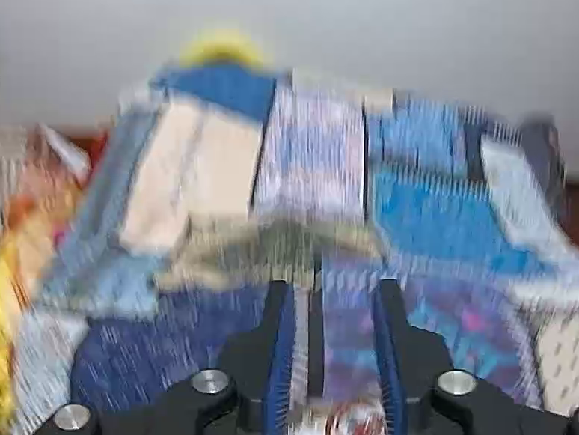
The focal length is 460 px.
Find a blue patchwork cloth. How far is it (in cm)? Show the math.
Pixel: (419, 134)
Edges: (367, 125), (465, 142)
Size in the image = sqrt((465 - 367)^2 + (142 - 125)^2) = 99 px
Physical size: about 19.1 cm
Distance = focal length * physical size / size in the image = 460 * 19.1 / 99 = 88.7 cm
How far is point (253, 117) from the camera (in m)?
0.768
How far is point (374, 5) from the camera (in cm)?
144.2
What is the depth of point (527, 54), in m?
1.594
